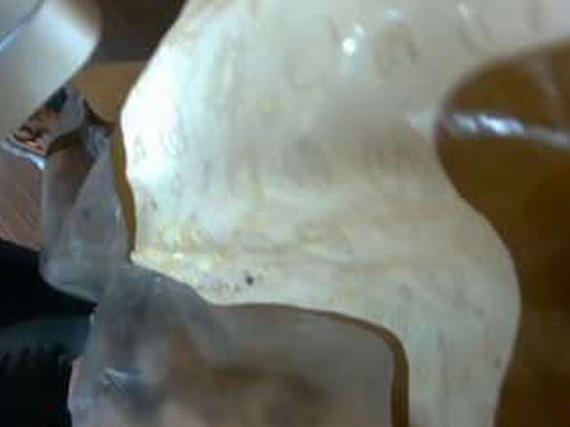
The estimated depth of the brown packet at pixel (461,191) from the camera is 10 cm.
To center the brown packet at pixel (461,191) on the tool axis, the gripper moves 3 cm to the right and 3 cm up.
